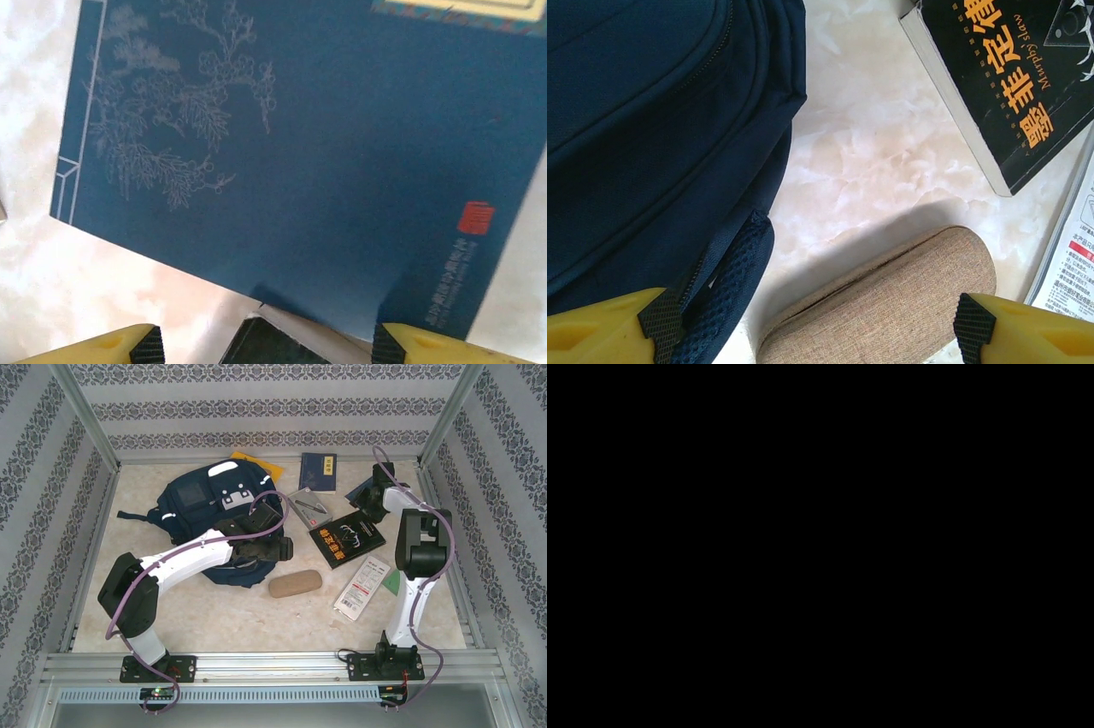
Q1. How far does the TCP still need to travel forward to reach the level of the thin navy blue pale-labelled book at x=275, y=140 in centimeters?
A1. 2.4 centimeters

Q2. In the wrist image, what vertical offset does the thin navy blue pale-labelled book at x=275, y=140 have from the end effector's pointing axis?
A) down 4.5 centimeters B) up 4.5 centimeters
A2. B

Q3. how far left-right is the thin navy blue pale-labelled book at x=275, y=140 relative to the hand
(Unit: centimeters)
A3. right 0.2 centimeters

